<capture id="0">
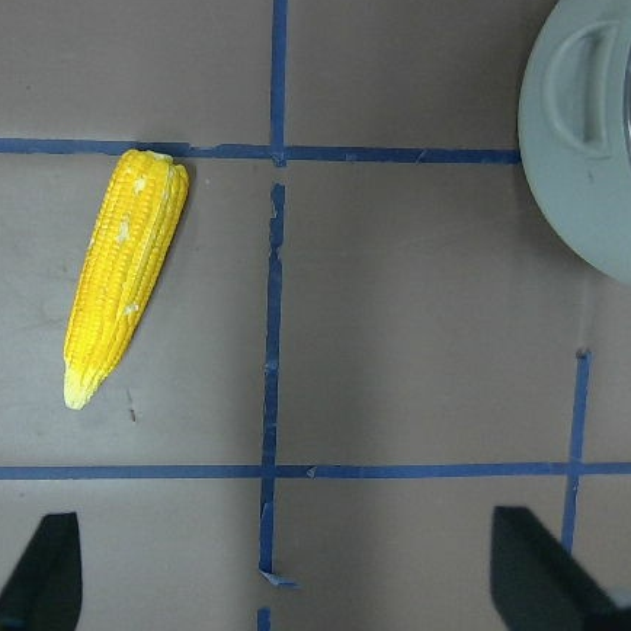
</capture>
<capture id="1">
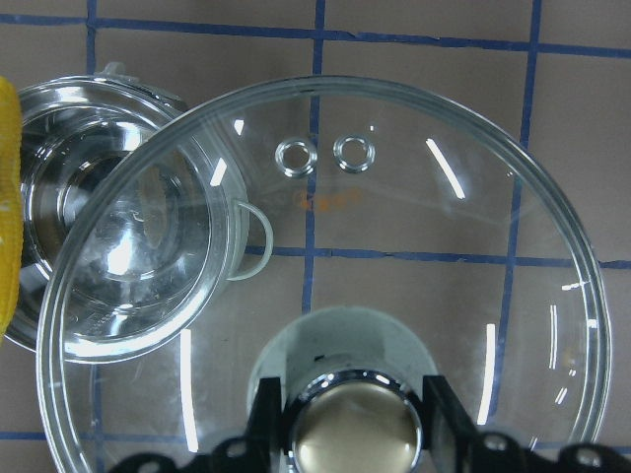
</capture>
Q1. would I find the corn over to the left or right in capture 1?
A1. left

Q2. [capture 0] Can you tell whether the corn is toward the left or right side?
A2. left

